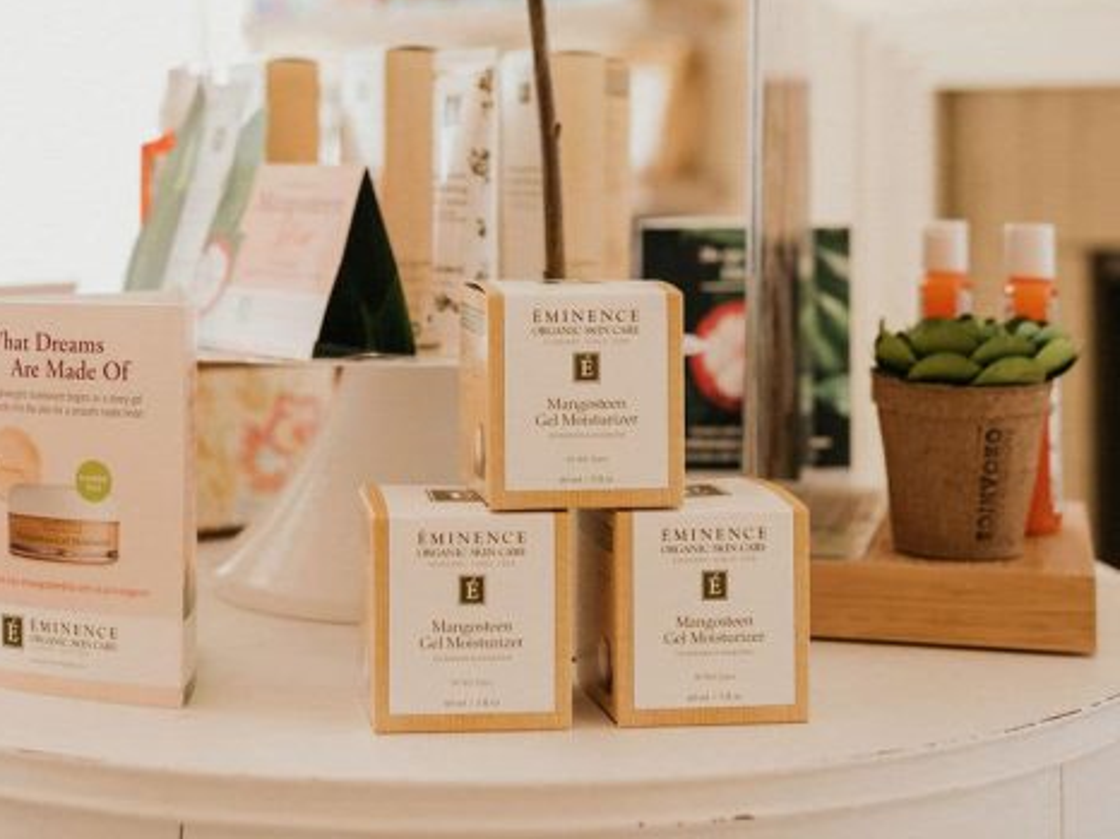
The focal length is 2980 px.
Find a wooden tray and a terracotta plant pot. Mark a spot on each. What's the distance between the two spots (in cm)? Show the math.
Wooden tray: at (964, 597), depth ≈ 117.2 cm
Terracotta plant pot: at (960, 465), depth ≈ 118.2 cm
Difference across the image ≈ 5.1 cm
Depth difference = 118.2 - 117.2 = 1.0 cm
Distance = sqrt(difference across the image^2 + depth difference^2) = sqrt(5.1^2 + 1.0^2) = 5.2 cm
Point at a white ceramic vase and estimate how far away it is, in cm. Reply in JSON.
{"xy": [330, 482], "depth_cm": 126.4}
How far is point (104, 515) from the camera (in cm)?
110.3
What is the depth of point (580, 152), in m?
1.278
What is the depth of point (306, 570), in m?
1.246
